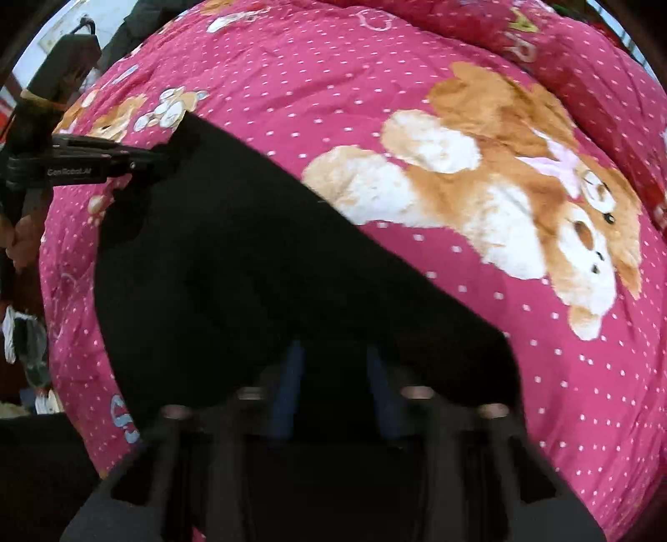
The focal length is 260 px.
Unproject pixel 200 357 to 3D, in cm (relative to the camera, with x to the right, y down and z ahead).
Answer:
(-7.0, 4.1, 12.0)

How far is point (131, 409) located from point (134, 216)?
0.472 feet

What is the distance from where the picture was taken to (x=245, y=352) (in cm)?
12.0

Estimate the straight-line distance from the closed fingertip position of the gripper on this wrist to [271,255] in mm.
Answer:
59

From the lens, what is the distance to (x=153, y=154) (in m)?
0.15

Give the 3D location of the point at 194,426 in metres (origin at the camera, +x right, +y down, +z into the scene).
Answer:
(-0.042, 0.045, 0.060)

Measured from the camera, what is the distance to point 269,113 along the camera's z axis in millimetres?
163

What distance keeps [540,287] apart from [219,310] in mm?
177

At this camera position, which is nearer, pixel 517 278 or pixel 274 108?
pixel 517 278

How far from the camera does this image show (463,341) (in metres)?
0.10

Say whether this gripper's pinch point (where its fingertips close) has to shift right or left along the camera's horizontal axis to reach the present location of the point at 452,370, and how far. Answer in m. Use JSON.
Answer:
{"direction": "right", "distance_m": 0.053}

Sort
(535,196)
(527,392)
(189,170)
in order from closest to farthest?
(527,392)
(535,196)
(189,170)

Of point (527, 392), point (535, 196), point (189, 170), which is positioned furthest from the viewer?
point (189, 170)

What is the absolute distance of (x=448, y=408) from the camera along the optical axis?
0.219 ft

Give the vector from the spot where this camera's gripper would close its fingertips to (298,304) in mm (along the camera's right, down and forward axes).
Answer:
(-17, -24, -6)

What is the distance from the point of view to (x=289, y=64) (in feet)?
0.58

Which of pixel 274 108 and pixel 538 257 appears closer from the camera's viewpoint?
pixel 538 257

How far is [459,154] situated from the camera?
5.37 inches

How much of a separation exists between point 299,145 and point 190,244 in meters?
0.09

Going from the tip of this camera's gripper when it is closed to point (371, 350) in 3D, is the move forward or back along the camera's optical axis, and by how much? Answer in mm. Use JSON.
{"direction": "back", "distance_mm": 21}

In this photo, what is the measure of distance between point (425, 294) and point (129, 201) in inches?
9.21

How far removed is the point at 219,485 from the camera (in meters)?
0.04

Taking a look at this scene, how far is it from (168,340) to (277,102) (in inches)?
7.34

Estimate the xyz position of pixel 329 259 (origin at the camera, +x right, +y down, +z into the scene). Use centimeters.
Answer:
(-0.1, -1.0, 12.7)

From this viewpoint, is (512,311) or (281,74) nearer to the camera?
(512,311)

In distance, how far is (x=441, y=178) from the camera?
0.13m

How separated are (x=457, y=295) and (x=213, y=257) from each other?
134 mm
